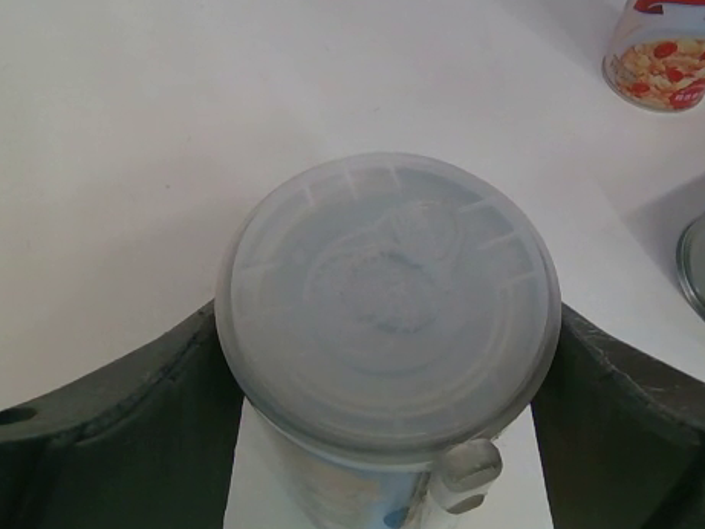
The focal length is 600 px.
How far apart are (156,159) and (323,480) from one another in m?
0.23

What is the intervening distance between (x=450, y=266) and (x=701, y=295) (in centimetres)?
20.8

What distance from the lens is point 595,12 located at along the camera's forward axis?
383 mm

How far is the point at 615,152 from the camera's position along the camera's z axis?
0.32 meters

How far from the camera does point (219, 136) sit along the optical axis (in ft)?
1.05

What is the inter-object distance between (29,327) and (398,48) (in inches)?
9.87

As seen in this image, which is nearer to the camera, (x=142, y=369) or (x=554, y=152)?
(x=142, y=369)

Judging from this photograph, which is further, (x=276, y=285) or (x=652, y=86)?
(x=652, y=86)

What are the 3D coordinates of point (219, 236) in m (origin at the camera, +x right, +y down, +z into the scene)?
(-0.063, -0.014, 0.288)

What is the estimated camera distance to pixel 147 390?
0.294 ft

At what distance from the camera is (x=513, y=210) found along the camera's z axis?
0.395ft

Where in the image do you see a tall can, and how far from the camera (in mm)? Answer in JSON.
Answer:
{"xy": [387, 300], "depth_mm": 109}

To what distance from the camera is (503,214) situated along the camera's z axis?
11.9cm

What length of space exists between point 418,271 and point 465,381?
2.2 cm

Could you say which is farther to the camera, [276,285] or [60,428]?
[276,285]

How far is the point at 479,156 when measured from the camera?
1.036 ft

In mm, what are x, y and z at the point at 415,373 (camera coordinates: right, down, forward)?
(11, 19, 102)

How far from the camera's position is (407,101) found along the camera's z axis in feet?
1.11
